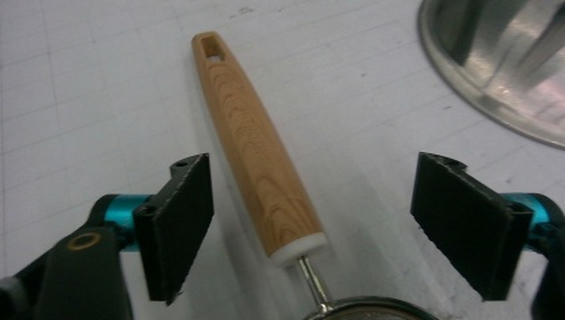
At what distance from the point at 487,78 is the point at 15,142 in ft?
0.75

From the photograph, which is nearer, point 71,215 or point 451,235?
point 451,235

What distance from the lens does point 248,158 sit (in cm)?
10.4

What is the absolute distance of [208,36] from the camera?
146mm

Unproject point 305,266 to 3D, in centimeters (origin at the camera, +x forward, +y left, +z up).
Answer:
(10.1, -0.9, -3.7)

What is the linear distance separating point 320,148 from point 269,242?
0.06 metres

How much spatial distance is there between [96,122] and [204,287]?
0.305ft

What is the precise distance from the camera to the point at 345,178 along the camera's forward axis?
124 millimetres

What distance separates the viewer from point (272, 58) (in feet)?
0.52

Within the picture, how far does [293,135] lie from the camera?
0.440 ft

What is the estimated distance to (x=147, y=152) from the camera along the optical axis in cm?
12.8

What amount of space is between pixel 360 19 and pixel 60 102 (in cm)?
17.0

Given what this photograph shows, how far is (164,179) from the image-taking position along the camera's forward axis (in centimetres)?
12.2

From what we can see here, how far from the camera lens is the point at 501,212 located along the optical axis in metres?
0.06

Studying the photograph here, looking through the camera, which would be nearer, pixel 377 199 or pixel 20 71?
pixel 377 199

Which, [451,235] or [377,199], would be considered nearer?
[451,235]

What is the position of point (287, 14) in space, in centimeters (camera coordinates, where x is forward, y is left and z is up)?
(17.6, -0.3, 9.0)

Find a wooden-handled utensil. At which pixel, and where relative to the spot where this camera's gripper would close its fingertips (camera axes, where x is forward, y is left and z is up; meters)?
[257,150], offset (-0.007, 0.018, 0.012)
